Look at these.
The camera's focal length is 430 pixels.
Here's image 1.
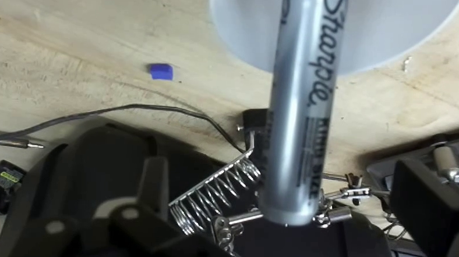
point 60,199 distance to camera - 29.8 centimeters.
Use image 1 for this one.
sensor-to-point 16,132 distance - 36.7 centimeters.
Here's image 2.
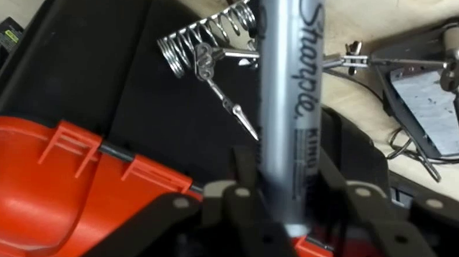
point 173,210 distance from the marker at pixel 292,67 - 5.7 centimeters.
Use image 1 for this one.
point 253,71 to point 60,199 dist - 16.4 centimeters.
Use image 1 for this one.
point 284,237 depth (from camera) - 39.0 centimeters.
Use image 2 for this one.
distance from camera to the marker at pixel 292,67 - 13.5 centimeters.
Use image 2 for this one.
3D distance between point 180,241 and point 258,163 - 4.7 centimeters.
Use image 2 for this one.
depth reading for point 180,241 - 11.3 centimeters.
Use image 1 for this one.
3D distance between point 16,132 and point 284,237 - 25.8 centimeters.
